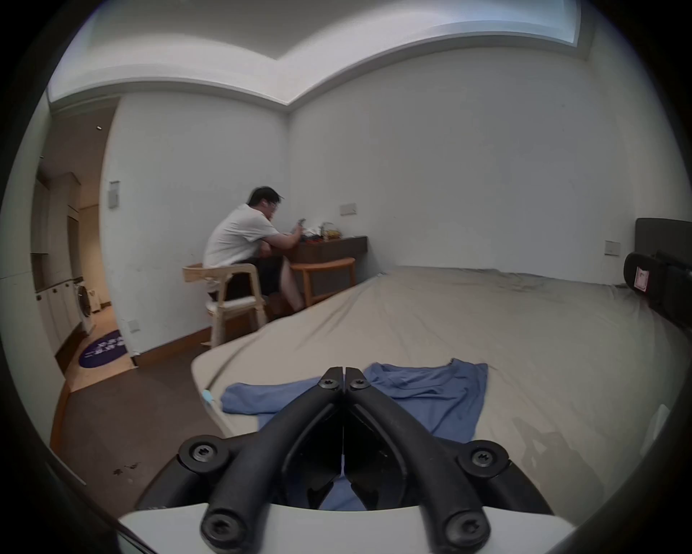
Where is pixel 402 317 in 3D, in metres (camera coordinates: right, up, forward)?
(0.196, -0.139, 0.691)

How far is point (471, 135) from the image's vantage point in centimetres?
101.4

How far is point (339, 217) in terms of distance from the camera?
182.9cm

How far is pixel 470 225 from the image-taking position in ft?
3.955

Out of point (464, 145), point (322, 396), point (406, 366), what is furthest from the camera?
point (464, 145)

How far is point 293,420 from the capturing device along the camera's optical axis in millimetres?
60

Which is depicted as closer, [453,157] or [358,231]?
[453,157]

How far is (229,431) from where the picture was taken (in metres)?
0.267

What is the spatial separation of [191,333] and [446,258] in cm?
213.4

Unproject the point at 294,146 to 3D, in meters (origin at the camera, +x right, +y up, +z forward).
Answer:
(-0.583, 1.467, 1.948)

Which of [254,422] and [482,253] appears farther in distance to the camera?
[482,253]

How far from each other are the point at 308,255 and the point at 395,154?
3.366ft

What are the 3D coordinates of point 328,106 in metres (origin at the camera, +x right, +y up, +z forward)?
(-0.175, 1.717, 1.575)

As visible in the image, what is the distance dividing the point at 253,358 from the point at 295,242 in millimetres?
992

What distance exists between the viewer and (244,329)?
1.578 metres

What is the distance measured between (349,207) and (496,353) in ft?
5.261

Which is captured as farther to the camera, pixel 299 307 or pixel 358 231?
pixel 358 231

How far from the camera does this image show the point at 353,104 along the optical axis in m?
1.432

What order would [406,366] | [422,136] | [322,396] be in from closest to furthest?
[322,396] < [406,366] < [422,136]

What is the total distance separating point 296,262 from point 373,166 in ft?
3.225

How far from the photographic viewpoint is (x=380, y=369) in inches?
16.46

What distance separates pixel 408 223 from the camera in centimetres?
147.5

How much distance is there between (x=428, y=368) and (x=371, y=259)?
137.5cm
